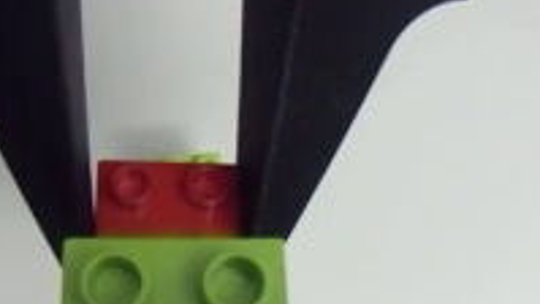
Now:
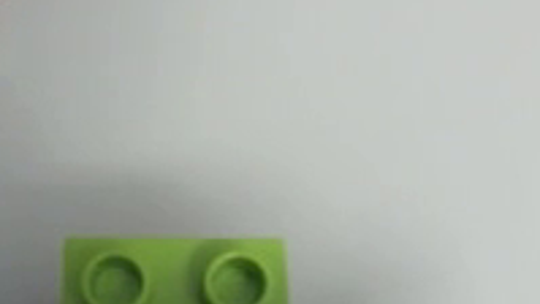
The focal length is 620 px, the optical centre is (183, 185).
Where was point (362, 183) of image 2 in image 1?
out of view
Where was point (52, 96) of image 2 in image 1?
out of view
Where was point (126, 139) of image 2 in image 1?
out of view
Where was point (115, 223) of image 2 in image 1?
out of view
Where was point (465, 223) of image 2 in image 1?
out of view
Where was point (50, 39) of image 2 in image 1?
hidden
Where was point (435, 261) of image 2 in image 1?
out of view
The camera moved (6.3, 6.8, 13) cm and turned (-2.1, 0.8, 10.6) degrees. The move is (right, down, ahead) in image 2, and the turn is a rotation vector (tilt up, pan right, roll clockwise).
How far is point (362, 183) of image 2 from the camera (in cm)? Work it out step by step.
In image 1: out of view, so can't triangulate
Estimated depth ~ 13.8 cm
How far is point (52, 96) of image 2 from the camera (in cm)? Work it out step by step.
In image 1: out of view, so can't triangulate
Estimated depth ~ 14.0 cm
